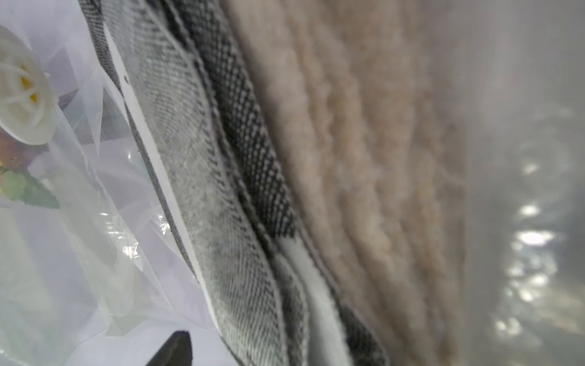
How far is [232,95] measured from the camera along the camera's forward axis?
0.061m

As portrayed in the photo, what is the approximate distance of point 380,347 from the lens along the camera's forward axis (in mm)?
73

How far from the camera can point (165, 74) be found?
6.5 centimetres

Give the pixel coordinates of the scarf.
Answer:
[240, 207]

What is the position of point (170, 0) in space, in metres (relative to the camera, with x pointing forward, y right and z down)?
(0.056, -0.027, -0.036)

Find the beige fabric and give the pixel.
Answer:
(363, 167)

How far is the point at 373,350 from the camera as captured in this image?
0.071 metres

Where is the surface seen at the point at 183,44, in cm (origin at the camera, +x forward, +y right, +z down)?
(5.7, -2.4, -2.9)

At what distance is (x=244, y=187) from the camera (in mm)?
66

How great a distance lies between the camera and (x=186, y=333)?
88 millimetres

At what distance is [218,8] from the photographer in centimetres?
5.6

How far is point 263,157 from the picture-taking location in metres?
0.065
